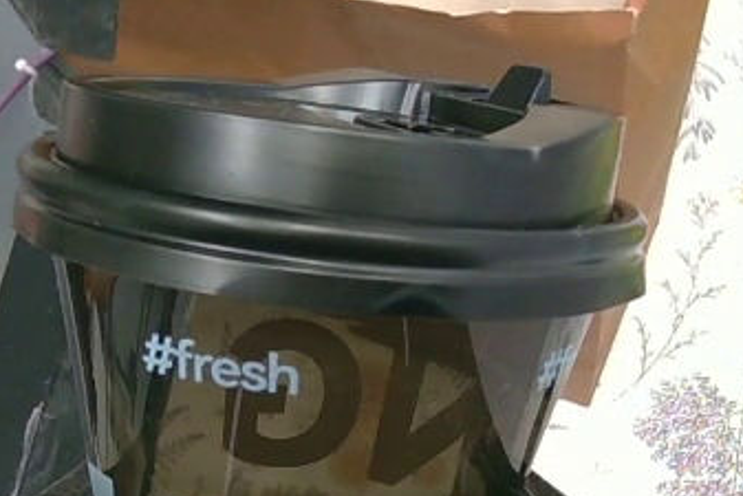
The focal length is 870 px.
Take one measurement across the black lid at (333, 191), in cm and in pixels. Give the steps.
True size ~ 6.9 cm
Endpoints: (23, 191), (611, 191)
Apparent size = 611 - 23 = 588 px
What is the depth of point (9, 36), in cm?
63.8
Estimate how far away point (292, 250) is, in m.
0.09
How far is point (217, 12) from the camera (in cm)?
23.4
